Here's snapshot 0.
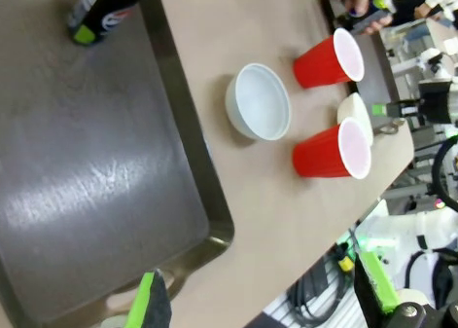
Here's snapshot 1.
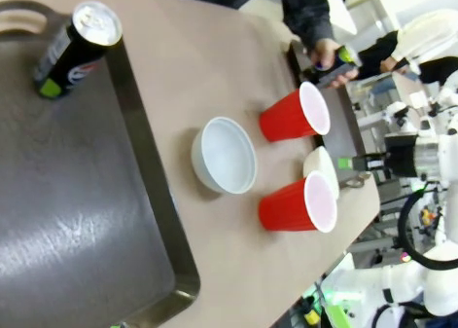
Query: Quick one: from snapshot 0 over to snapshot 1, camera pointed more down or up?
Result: up
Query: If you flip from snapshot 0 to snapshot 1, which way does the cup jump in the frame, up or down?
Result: down
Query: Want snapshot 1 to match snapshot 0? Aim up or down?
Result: down
